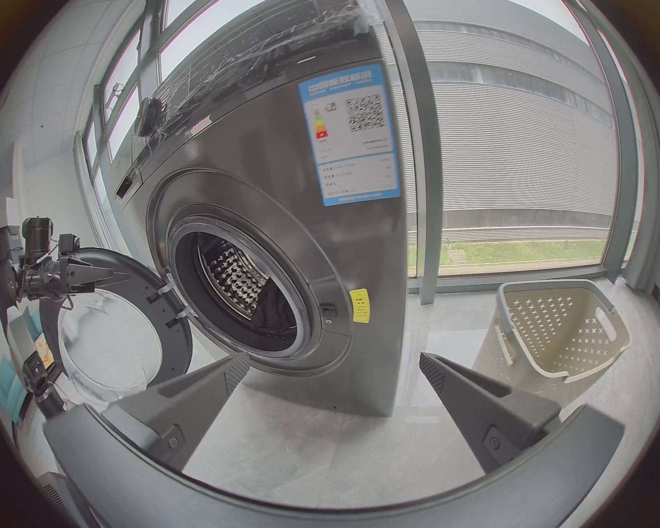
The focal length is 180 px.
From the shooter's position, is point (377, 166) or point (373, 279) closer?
point (377, 166)

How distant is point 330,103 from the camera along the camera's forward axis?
4.40 inches

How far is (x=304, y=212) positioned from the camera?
0.549ft

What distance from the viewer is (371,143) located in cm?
12.2

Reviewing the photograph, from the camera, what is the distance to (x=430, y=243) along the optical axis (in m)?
0.638

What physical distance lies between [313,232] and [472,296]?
917mm

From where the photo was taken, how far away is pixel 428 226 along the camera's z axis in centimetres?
60.8

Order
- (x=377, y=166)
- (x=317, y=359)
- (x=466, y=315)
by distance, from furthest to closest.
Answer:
(x=466, y=315)
(x=317, y=359)
(x=377, y=166)

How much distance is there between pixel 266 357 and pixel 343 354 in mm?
200

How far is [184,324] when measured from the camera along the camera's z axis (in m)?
0.359

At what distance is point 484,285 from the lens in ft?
2.376

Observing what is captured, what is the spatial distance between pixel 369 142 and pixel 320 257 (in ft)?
0.384

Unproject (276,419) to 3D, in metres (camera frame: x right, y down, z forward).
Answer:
(-0.174, 0.504, 0.467)

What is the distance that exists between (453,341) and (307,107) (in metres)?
0.791

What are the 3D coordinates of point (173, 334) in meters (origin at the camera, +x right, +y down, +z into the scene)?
(-0.374, 0.169, 0.336)

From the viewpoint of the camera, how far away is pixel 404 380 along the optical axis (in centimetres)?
51.2

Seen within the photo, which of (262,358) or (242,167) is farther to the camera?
(262,358)

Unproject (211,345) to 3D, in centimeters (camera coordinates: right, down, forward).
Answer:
(-33.9, 23.4, 44.0)

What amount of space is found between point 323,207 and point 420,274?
28.58 inches

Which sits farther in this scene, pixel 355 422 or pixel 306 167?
pixel 355 422

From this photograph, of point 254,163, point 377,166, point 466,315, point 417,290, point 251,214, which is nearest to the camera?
point 377,166

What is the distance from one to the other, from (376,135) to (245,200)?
0.470ft

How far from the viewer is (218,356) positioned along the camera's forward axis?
1.568 ft
